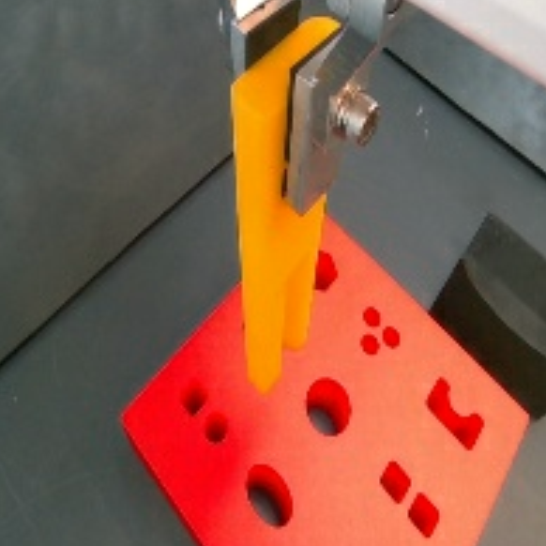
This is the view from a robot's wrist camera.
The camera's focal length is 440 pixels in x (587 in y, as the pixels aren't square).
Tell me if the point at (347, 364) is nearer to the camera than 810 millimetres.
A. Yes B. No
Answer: A. Yes
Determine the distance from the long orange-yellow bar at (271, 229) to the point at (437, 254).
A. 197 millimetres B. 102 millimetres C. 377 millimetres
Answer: C. 377 millimetres
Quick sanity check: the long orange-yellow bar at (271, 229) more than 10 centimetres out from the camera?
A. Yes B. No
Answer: A. Yes
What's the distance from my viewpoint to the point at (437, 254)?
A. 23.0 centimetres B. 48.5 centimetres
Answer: B. 48.5 centimetres
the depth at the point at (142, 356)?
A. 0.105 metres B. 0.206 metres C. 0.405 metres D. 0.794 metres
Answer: C. 0.405 metres
